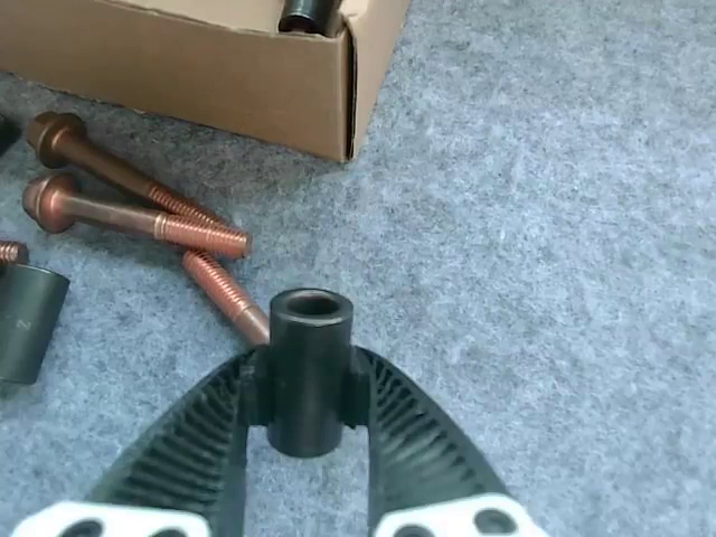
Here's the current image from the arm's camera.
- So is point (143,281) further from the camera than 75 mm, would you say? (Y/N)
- Y.
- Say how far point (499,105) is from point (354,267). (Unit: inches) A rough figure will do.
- Straight line: 3 in.
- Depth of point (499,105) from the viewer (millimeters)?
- That's 189 mm.
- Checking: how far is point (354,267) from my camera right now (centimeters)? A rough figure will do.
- Maybe 17 cm.
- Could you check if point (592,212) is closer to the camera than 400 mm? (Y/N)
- Y.
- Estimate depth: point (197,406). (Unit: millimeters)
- About 98 mm from the camera.
